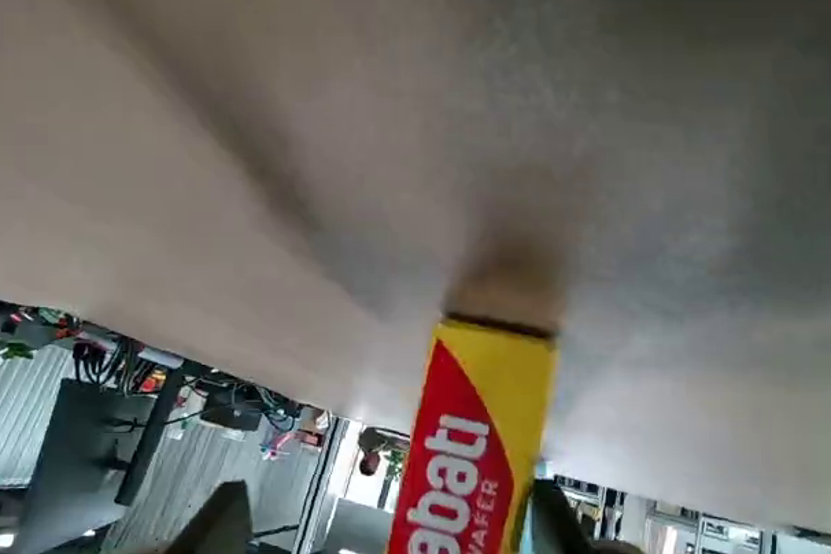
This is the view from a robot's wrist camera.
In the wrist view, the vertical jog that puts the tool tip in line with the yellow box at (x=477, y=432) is 2.3 centimetres up.
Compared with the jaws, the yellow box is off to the right.
